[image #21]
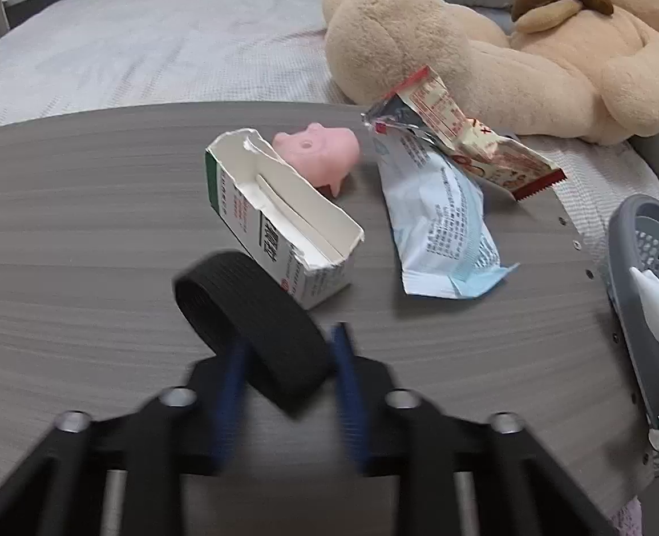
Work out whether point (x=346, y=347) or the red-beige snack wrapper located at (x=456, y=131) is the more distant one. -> red-beige snack wrapper located at (x=456, y=131)
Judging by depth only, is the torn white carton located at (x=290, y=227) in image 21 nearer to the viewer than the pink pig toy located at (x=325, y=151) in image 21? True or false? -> true
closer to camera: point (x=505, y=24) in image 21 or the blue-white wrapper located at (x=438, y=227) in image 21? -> blue-white wrapper located at (x=438, y=227) in image 21
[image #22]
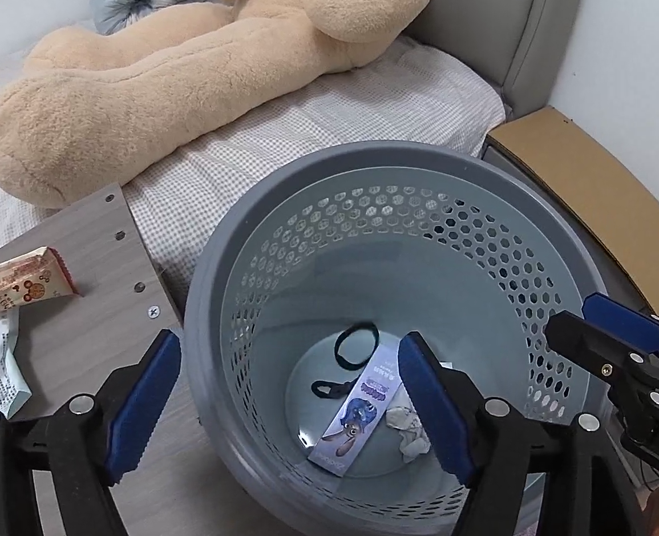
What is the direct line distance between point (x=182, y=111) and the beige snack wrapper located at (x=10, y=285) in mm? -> 311
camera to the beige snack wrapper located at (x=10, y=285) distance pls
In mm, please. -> 144
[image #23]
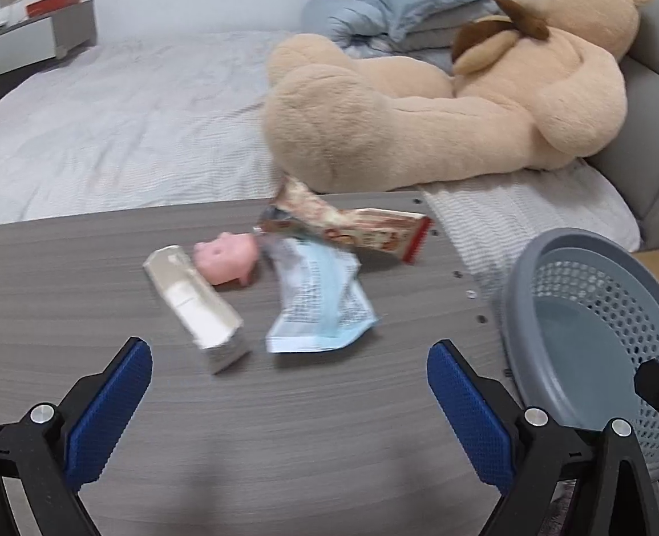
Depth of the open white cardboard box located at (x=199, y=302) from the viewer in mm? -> 193
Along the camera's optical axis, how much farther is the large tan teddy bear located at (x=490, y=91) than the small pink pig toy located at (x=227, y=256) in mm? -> 389
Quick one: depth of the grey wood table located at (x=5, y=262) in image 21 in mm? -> 129
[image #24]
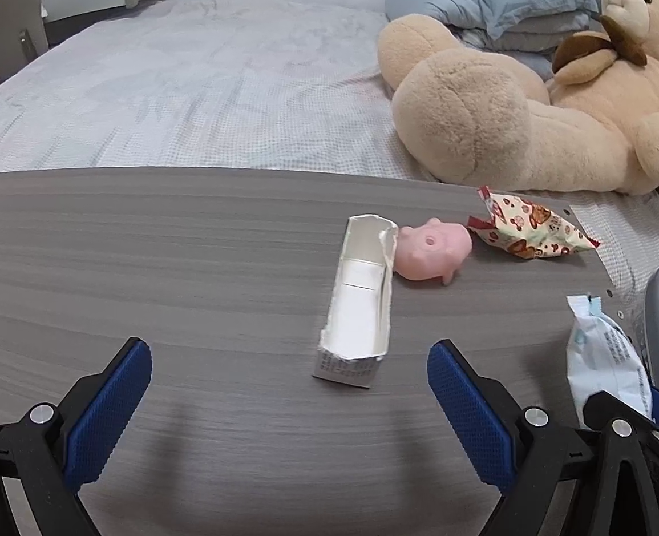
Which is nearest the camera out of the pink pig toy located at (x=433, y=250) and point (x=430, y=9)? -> pink pig toy located at (x=433, y=250)
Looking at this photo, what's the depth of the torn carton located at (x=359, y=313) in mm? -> 153
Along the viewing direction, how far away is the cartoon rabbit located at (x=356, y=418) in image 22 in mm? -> 347
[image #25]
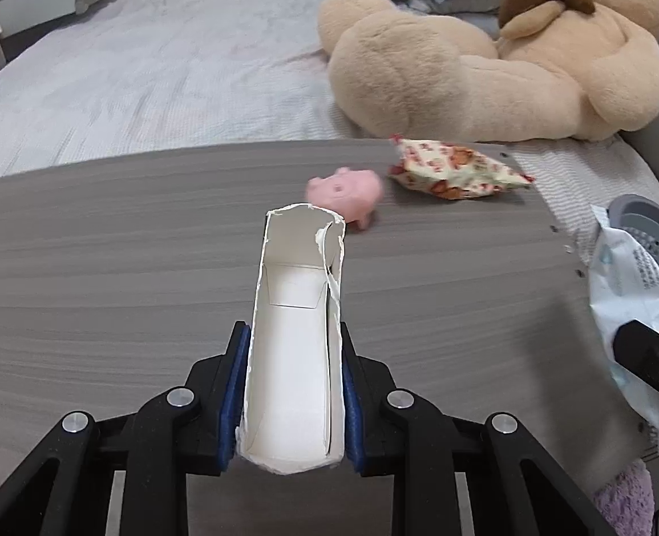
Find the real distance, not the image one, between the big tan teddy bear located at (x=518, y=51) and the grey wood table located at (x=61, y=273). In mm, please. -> 881
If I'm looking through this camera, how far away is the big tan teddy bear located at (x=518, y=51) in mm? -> 592
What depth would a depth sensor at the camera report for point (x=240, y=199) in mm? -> 233
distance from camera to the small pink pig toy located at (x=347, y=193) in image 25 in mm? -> 208
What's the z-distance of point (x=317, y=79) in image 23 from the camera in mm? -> 360
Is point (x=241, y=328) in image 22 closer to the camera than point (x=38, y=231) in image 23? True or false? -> true
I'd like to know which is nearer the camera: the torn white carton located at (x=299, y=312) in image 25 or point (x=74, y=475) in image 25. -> point (x=74, y=475) in image 25
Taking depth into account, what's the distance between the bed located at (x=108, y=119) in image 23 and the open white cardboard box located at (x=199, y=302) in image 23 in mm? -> 695
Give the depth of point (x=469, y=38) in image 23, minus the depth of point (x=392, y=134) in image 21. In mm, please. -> 460
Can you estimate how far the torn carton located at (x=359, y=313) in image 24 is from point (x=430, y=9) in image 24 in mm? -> 1053
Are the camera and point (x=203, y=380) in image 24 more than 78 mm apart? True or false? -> true
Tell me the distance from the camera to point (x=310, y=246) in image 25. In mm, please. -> 110
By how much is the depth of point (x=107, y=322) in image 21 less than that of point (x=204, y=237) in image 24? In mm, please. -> 83
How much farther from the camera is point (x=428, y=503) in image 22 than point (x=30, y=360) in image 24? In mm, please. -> 44
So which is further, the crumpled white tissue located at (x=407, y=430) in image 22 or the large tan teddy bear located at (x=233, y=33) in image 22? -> large tan teddy bear
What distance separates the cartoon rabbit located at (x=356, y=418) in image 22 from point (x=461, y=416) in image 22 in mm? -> 298
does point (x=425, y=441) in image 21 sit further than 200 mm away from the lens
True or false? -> false
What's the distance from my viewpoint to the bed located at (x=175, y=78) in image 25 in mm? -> 540
